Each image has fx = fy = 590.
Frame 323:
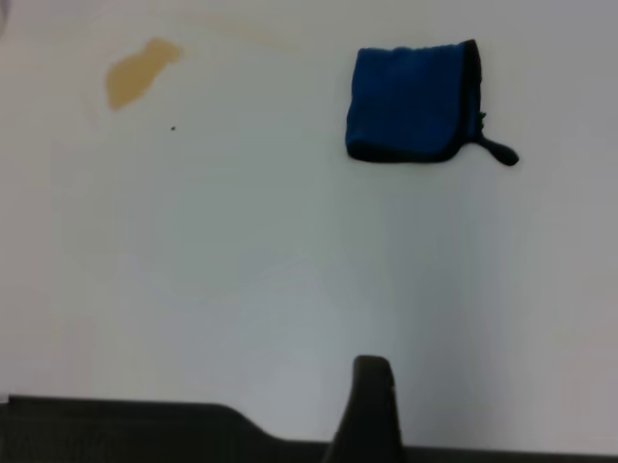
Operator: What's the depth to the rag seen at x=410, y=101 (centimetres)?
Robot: Approximately 54.1 centimeters.
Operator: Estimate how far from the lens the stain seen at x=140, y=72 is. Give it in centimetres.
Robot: Approximately 58.2 centimeters.
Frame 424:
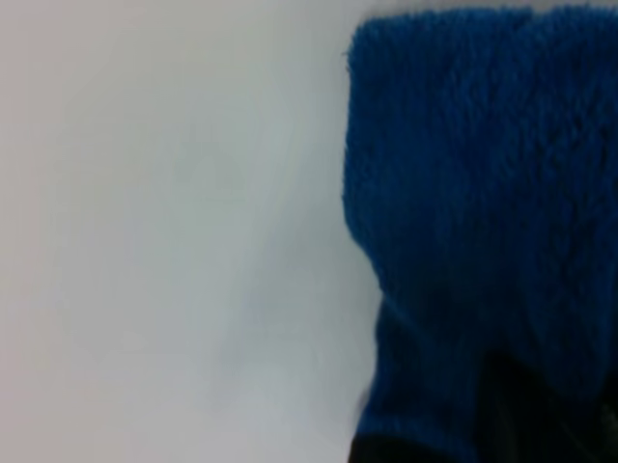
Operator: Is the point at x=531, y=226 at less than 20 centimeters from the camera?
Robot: Yes.
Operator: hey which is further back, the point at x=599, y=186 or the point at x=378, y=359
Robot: The point at x=378, y=359.
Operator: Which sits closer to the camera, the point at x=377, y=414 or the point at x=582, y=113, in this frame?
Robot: The point at x=582, y=113.
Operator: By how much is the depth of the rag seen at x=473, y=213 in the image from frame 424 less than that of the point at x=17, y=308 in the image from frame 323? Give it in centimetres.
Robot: 40.0 centimeters.
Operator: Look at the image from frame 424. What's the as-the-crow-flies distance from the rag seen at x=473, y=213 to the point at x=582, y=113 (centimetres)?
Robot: Approximately 2.8 centimeters.
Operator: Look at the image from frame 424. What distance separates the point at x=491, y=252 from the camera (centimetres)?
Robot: Approximately 12.3 centimeters.
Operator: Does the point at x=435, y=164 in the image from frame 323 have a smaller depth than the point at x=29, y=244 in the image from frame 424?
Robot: No.
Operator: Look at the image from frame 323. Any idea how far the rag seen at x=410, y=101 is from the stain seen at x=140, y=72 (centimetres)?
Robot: Approximately 26.5 centimeters.
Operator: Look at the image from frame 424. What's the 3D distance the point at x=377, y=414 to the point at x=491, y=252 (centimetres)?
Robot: Approximately 4.7 centimeters.
